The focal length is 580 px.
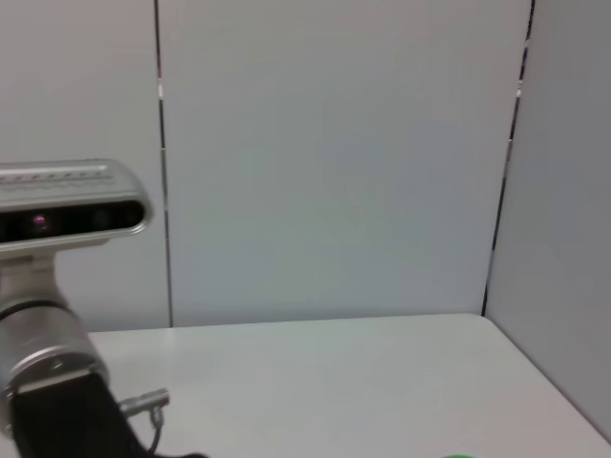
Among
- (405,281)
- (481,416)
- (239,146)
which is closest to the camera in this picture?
(481,416)

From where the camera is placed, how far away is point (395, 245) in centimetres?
71.8

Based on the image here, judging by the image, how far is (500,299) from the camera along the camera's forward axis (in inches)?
28.58

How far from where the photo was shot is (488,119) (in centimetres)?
67.7

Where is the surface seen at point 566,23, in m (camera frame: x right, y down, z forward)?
(0.255, -0.208, 0.585)

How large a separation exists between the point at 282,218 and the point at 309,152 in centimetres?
8.6

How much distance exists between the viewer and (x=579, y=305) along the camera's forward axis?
0.572 m

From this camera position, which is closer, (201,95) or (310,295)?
(201,95)

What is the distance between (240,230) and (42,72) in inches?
10.37

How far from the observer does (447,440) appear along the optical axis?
527 millimetres

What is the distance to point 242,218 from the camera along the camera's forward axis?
67.8 cm

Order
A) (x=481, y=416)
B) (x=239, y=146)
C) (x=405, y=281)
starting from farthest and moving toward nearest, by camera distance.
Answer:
(x=405, y=281)
(x=239, y=146)
(x=481, y=416)

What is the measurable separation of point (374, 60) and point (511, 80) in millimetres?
162

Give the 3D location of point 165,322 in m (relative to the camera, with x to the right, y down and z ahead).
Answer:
(-0.179, 0.114, 0.712)

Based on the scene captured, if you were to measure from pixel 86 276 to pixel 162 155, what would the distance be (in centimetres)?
17.1

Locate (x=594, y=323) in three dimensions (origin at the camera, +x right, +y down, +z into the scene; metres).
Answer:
(0.267, 0.089, 0.552)

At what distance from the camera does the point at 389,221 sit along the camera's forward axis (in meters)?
0.706

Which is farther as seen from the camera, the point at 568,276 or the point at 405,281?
the point at 405,281

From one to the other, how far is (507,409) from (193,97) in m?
0.454

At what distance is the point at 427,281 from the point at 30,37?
525 millimetres

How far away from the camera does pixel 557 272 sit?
609 mm

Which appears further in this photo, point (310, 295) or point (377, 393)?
point (310, 295)

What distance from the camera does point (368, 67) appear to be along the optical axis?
63.6 centimetres
